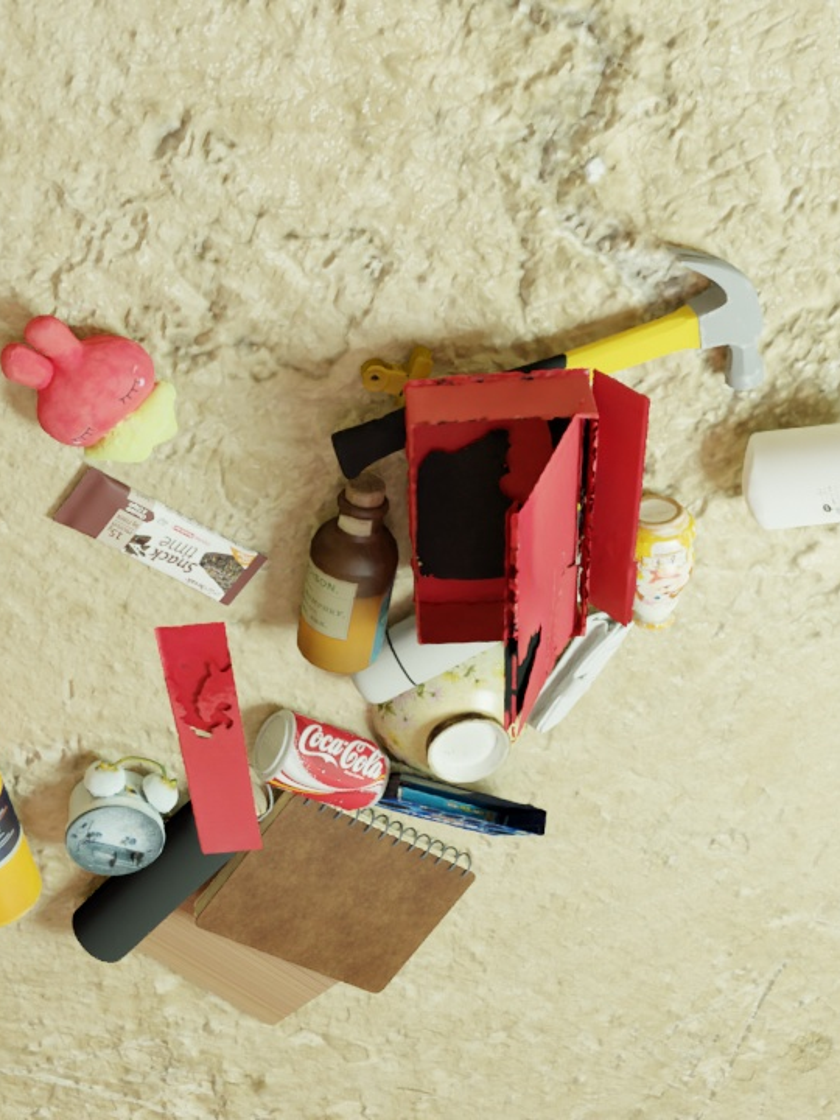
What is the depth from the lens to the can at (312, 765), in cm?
120.0
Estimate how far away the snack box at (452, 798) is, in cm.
125.1
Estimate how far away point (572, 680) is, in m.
1.169
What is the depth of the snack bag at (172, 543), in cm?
107.4
